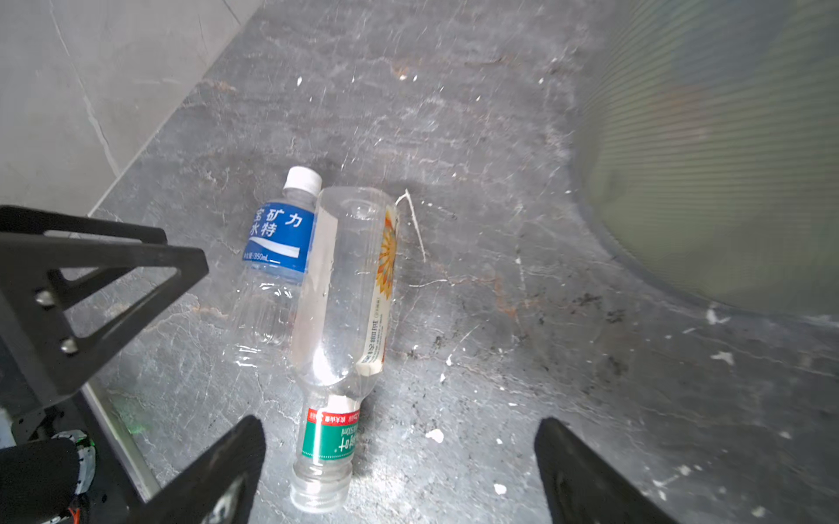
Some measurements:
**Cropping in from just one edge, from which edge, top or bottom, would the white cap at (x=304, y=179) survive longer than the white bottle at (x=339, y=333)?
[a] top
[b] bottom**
[b] bottom

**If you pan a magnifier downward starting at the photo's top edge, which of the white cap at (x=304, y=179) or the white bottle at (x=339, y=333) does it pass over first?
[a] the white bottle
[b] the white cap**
[b] the white cap

